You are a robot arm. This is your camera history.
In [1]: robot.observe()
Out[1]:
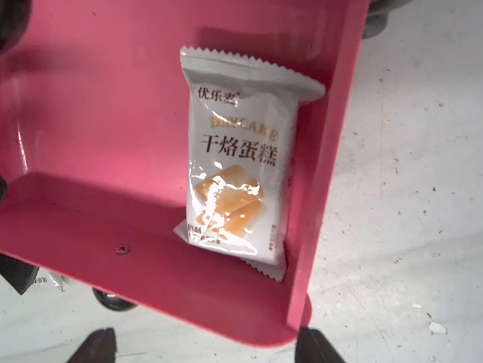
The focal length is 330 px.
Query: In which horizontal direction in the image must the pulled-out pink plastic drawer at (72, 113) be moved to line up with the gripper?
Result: right
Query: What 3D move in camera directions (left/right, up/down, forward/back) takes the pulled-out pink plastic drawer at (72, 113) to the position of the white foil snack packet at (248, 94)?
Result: right by 0.09 metres, then up by 0.00 metres, then back by 0.05 metres
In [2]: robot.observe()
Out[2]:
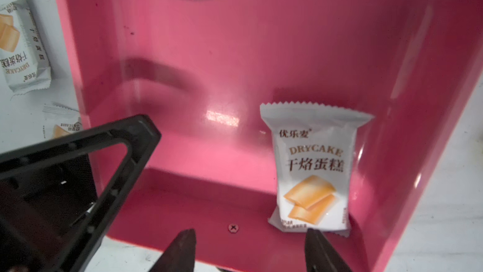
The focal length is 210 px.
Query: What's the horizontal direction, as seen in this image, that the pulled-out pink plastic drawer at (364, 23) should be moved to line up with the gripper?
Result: left
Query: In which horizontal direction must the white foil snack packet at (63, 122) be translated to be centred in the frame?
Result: right
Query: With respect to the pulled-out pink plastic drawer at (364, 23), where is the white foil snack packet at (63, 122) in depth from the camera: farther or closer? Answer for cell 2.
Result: farther
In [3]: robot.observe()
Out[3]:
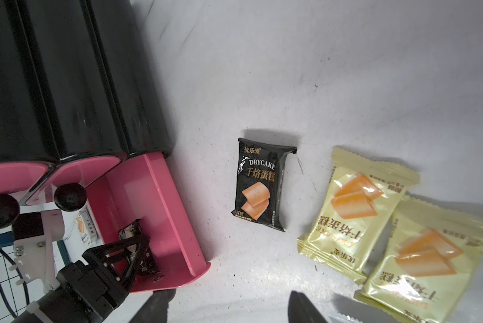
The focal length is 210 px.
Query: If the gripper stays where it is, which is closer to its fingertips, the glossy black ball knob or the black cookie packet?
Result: the black cookie packet
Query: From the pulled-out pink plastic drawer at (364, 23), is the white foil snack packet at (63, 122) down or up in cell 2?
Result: down
